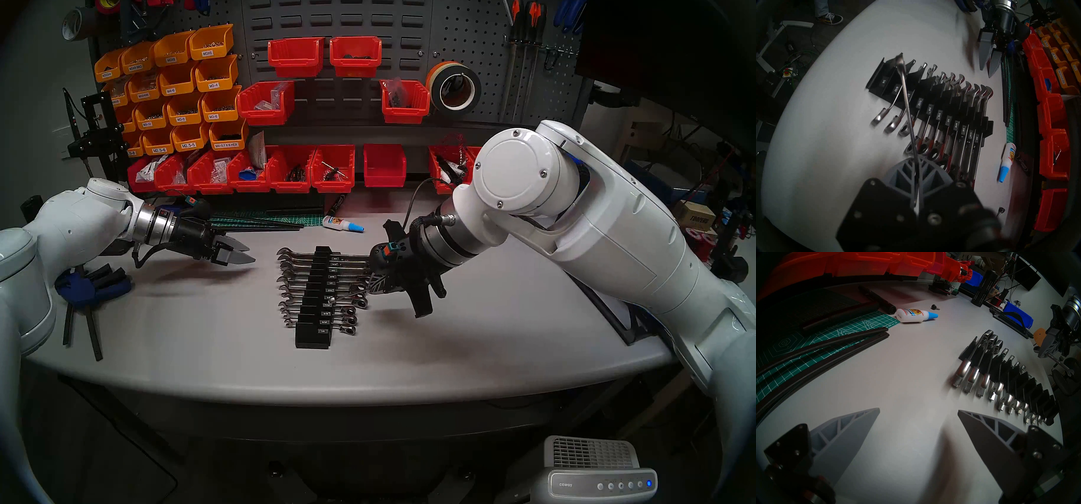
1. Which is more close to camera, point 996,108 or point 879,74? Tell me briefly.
Closer: point 879,74
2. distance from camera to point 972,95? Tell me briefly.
Roughly 23.9 cm.
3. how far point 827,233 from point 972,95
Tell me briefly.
Just about 31.4 cm.
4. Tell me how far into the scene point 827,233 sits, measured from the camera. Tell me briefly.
It's about 11.0 cm away.
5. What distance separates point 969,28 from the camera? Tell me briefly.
The camera is 34.8 cm from point 969,28.
